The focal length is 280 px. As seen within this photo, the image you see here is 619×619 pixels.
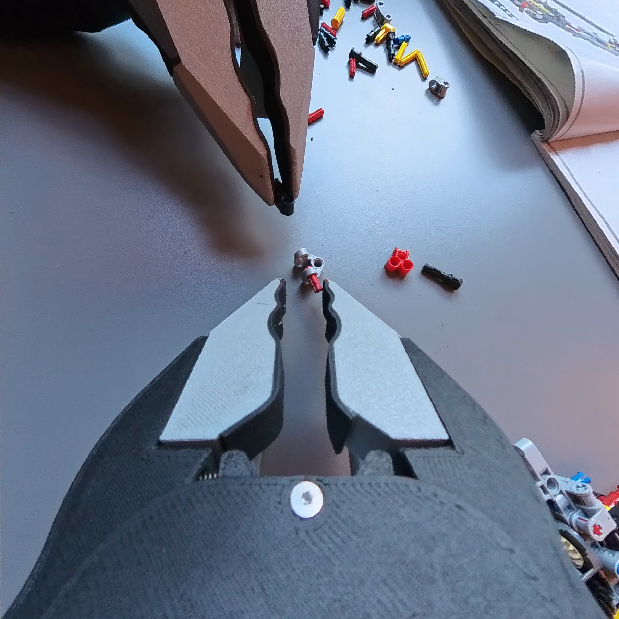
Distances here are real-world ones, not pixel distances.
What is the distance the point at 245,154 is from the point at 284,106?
2.8 centimetres

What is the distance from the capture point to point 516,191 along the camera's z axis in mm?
202

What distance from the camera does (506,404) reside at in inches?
6.13

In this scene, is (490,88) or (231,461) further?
(490,88)

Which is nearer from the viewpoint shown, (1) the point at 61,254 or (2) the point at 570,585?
(2) the point at 570,585

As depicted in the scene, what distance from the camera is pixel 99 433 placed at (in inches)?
5.08

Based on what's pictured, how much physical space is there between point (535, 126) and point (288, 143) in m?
0.223

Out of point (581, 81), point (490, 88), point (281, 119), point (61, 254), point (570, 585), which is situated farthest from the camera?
point (490, 88)

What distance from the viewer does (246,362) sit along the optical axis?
3.32 inches

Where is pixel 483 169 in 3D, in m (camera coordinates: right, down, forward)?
(0.127, -0.103, 0.205)

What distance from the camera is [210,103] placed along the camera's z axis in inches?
4.44

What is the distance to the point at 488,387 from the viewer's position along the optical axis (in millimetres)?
158

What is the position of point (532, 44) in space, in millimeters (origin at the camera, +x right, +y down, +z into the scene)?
(165, -196, 208)

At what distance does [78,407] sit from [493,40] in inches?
15.33

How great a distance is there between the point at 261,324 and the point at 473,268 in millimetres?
149

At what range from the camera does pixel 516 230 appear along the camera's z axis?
192 mm

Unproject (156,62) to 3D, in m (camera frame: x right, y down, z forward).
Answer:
(-0.112, -0.180, 0.200)

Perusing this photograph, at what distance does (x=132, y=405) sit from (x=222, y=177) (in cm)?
15.5

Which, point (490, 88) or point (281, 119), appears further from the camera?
point (490, 88)

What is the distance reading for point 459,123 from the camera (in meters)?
0.216

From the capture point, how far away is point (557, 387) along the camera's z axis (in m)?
0.162

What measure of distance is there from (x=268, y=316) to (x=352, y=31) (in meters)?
0.275

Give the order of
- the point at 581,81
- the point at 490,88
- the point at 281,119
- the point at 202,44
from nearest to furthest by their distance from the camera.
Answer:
1. the point at 202,44
2. the point at 281,119
3. the point at 581,81
4. the point at 490,88
